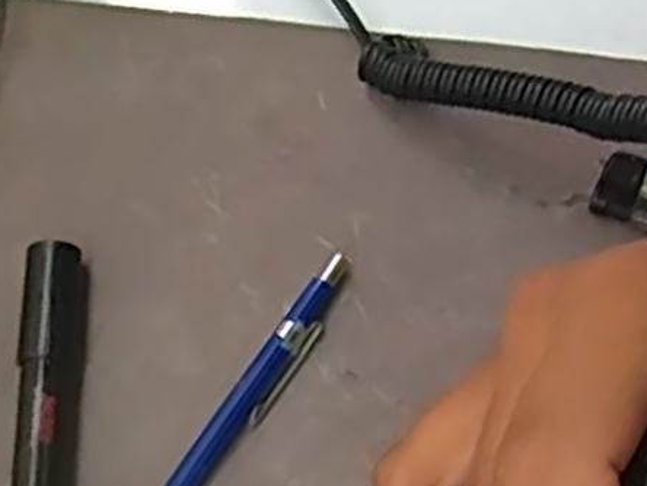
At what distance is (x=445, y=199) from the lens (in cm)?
34.4

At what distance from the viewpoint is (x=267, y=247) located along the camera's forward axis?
0.348m

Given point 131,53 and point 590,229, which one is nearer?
point 590,229

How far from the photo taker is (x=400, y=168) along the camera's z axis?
1.151ft

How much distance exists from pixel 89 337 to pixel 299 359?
0.229 feet

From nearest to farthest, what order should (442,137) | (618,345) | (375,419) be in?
(618,345)
(375,419)
(442,137)

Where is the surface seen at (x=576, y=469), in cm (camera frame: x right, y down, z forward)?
(4.0, 3.5, 16.1)

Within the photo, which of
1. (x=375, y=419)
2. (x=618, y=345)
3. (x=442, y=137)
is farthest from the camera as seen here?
(x=442, y=137)

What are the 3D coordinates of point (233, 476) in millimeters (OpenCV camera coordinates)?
(-27, 71, 319)

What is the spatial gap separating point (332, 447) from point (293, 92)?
0.126 m

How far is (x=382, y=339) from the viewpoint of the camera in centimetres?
32.9

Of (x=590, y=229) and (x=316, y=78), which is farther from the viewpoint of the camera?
(x=316, y=78)

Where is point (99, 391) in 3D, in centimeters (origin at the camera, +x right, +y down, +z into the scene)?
(-7.1, 4.7, 33.7)

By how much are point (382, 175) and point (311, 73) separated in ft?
0.157

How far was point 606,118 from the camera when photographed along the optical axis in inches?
11.94

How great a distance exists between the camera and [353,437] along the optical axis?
31.6cm

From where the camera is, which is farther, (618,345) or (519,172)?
(519,172)

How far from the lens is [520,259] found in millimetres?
330

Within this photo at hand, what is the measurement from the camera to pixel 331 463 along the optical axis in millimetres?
315

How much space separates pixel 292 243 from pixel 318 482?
0.080 meters

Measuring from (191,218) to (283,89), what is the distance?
0.184 ft

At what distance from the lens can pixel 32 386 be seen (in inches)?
12.75

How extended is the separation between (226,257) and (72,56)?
0.320 feet
